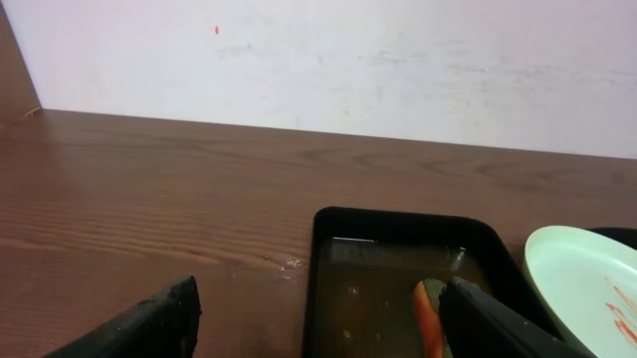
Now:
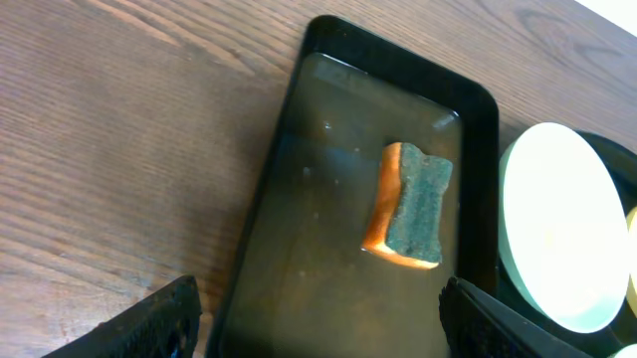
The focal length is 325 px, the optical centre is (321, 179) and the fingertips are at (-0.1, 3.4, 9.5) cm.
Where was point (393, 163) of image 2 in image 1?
[423, 301]
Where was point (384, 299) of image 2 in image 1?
out of view
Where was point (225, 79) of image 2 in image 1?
[259, 277]
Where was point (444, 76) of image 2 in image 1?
[438, 222]
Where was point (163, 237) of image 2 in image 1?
out of view
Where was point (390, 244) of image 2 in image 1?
out of view
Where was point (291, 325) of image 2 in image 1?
out of view
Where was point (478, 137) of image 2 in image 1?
[491, 258]
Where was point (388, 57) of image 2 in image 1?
[386, 222]
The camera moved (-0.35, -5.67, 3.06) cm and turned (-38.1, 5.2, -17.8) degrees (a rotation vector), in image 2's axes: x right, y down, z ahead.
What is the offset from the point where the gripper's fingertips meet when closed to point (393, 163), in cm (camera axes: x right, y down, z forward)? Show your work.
Same point in image 1: (423, 301)
Lens distortion: small
Corrected for the turn = (423, 301) rotated by (38.1, -5.2, 17.8) degrees = (381, 99)
Parallax in y = 99 - 163 = -64 px
Pixels from centre = 99 - 179 = -80 px
Depth = (focal length * move down - pixels from centre * move ahead) / parallax = (325 * (-5.67) - (-80) * 3.06) / (-64) = (-1842.75 - (-244.8)) / (-64) = -1597.95 / (-64) = 25.0 cm
Right of the camera = (x - centre x) * depth / focal length = (393 - 321) * 25.0 / 325 = 5.5 cm
Down from the camera = (y - centre y) * depth / focal length = (163 - 179) * 25.0 / 325 = -1.2 cm
From the fingertips = (right, down, depth) - fingertips = (5.5, -1.2, 25.0) - (-0.1, 3.4, 9.5) = (5.6, -4.6, 15.5) cm
Is that point where the fingertips would close? no
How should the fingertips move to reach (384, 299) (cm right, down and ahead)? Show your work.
Same point in image 1: out of view, so can't triangulate
Depth ~ 24.3 cm
Right of the camera = (x - centre x) * depth / focal length = (384 - 321) * 24.3 / 325 = 4.7 cm
Down from the camera = (y - centre y) * depth / focal length = (299 - 179) * 24.3 / 325 = 9.0 cm
From the fingertips = (right, down, depth) - fingertips = (4.7, 9.0, 24.3) - (-0.1, 3.4, 9.5) = (4.8, 5.6, 14.8) cm
Is that point where the fingertips would close? no
